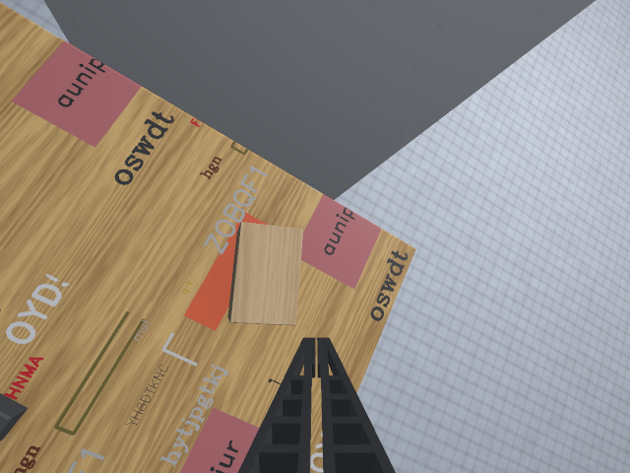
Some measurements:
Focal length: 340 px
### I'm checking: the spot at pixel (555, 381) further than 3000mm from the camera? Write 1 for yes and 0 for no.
0

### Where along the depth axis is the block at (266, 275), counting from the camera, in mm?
215mm or so.

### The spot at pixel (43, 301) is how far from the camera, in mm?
Approximately 218mm.

